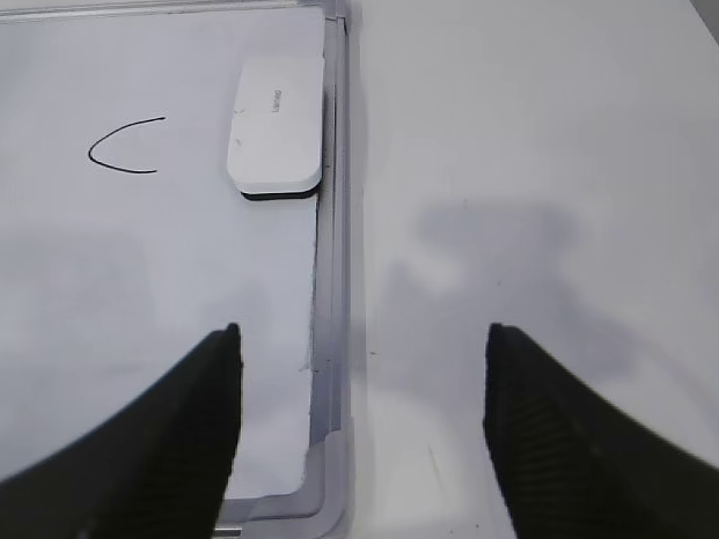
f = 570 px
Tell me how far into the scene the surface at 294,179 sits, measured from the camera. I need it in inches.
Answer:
That's 14.3 inches.
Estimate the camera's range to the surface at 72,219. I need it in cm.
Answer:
Somewhere near 37.9 centimetres.
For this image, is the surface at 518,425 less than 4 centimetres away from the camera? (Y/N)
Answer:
N.
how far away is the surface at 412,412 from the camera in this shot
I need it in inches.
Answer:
11.9 inches or so.
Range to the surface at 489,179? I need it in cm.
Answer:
About 38.6 centimetres from the camera.
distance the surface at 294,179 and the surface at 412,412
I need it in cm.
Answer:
I get 16.1 centimetres.
